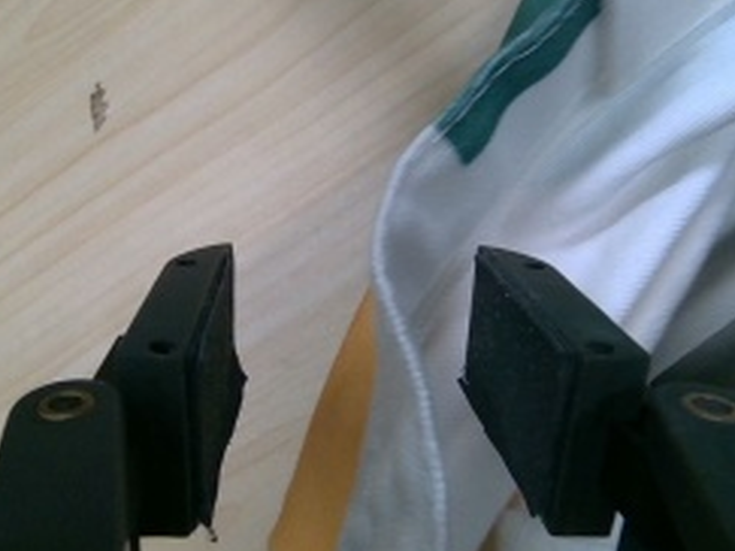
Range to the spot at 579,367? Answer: 0.078 m
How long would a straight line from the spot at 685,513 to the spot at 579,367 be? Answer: 0.019 m
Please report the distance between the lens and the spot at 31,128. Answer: 0.197 m
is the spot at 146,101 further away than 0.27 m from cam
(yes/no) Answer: no
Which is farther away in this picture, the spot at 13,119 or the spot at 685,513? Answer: the spot at 13,119
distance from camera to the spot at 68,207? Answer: 0.188 m
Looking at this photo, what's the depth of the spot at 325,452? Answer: 0.152 m
